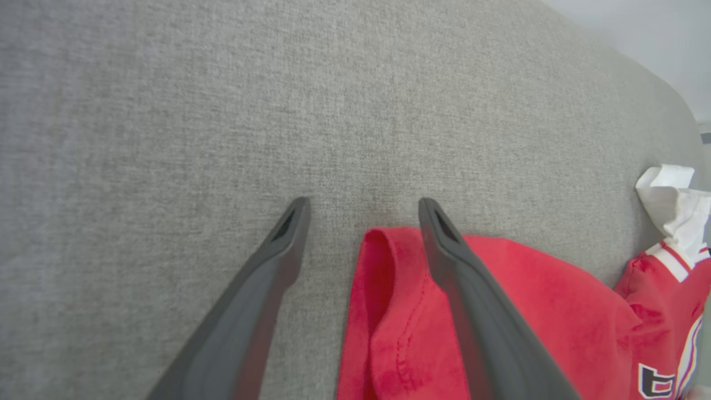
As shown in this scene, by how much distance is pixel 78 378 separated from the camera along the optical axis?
0.201ft

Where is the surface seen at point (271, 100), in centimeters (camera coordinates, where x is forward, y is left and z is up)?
(8.7, 2.6, 2.9)

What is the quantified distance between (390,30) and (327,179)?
2.82 inches

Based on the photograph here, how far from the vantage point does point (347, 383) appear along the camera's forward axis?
0.292ft

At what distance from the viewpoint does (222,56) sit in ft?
0.271

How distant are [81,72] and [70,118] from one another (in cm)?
1.3

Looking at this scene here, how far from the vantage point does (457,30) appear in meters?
0.133

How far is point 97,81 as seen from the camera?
2.70 inches

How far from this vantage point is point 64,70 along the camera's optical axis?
0.066 metres

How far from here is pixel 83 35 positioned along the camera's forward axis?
0.223 feet

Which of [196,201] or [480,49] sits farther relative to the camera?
[480,49]

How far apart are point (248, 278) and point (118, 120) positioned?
5.4 cm

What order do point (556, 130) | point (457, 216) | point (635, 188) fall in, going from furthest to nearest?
point (635, 188) > point (556, 130) > point (457, 216)

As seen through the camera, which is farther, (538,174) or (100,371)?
(538,174)

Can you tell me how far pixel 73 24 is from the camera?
0.221 feet

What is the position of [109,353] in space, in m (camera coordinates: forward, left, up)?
(0.064, 0.061, -0.041)

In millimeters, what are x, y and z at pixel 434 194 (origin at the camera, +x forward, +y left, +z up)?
(115, -34, -1)

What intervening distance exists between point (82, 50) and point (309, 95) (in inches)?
2.44

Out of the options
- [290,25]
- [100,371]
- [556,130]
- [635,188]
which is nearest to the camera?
[100,371]

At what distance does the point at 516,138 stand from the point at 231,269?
0.481 feet

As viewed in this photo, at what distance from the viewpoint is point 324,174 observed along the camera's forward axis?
9.2cm

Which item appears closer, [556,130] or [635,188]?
[556,130]

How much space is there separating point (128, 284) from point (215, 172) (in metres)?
0.036
